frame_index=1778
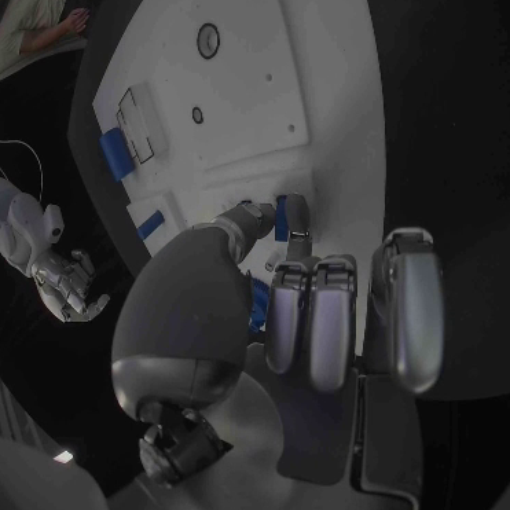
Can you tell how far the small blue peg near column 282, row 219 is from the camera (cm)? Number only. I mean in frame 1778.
13.8
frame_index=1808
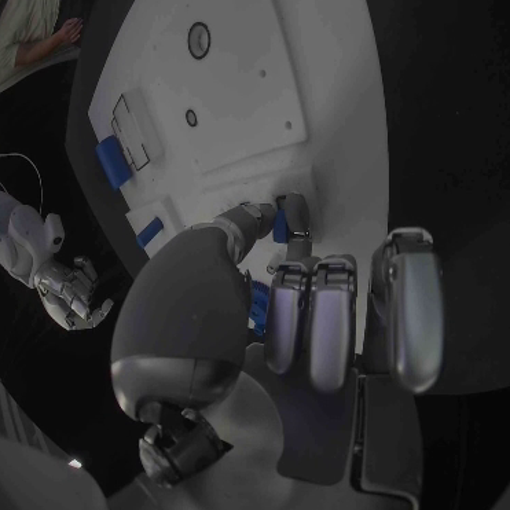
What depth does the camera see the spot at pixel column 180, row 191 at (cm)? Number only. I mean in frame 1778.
21.4
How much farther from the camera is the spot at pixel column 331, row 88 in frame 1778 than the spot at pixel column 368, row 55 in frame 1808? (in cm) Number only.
2.4
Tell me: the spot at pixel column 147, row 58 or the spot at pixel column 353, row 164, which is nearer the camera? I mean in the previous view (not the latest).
spot at pixel column 353, row 164
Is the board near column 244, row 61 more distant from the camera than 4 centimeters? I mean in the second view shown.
yes
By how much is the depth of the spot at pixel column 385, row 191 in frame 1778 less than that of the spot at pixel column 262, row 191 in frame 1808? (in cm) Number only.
3.4
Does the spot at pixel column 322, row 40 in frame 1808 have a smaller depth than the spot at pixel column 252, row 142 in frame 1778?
yes
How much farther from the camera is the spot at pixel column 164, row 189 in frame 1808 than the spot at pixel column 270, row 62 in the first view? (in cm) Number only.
12.5
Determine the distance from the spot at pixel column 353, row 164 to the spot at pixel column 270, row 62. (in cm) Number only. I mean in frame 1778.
7.5
